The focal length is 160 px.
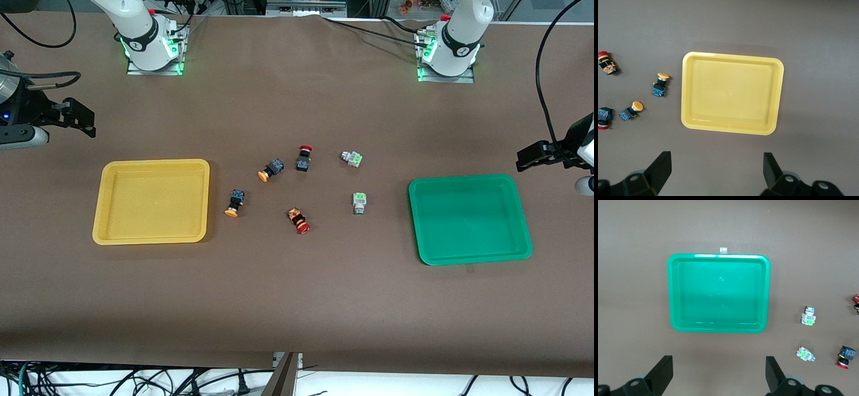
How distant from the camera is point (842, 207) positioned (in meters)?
0.50

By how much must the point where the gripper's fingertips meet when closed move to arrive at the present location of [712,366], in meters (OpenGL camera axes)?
(-0.059, -0.197, -0.449)

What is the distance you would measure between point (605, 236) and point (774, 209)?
1.830 feet

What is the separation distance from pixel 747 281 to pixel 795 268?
0.17m

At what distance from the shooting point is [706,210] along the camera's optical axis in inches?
19.72

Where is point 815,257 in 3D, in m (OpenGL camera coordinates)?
(0.289, 0.143, -0.528)

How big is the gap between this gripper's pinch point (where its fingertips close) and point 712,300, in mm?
404

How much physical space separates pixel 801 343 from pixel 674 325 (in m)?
0.47

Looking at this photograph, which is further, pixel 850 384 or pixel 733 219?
pixel 850 384

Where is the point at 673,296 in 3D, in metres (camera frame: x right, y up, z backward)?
(-0.188, 0.011, -0.528)

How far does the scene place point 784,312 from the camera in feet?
1.86

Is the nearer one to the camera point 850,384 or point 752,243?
point 752,243

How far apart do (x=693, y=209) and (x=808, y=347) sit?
632 mm

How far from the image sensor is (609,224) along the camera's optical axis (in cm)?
51.1

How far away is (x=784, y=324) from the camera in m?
0.58

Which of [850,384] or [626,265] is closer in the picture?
[626,265]

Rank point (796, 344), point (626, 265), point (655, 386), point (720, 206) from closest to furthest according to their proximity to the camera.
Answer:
point (655, 386)
point (720, 206)
point (626, 265)
point (796, 344)

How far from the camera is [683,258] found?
0.51 m

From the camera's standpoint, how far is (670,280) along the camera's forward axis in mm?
515

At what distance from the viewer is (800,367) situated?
613 mm

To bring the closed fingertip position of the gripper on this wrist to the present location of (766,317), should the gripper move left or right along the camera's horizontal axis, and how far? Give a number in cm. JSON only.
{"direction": "right", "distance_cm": 13.6}

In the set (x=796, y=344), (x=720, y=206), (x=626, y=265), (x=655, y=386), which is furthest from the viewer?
(x=796, y=344)

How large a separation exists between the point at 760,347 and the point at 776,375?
503 mm

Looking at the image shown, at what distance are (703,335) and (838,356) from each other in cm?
52.1

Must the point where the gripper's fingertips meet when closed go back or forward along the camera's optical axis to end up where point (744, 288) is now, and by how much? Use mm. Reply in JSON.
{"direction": "forward", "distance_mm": 387}

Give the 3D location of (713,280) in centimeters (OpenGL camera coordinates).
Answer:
(-5.6, 6.7, -54.6)

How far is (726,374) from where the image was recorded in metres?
0.62
